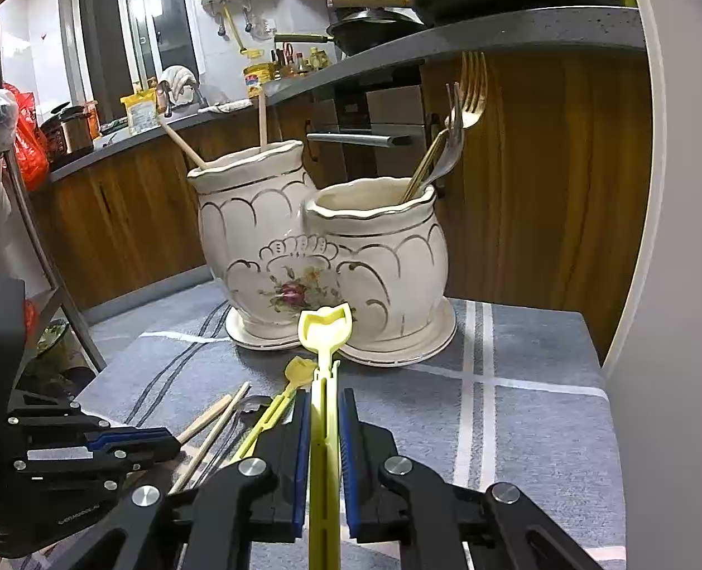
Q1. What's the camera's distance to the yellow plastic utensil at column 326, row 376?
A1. 130 mm, roughly.

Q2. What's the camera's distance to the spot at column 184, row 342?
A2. 297 mm, roughly.

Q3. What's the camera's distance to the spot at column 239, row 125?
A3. 1345 mm, roughly.

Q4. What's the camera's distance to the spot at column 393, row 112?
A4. 627 mm, roughly.

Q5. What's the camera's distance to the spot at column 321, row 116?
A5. 964 mm, roughly.

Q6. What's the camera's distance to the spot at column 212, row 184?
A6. 196 mm, roughly.

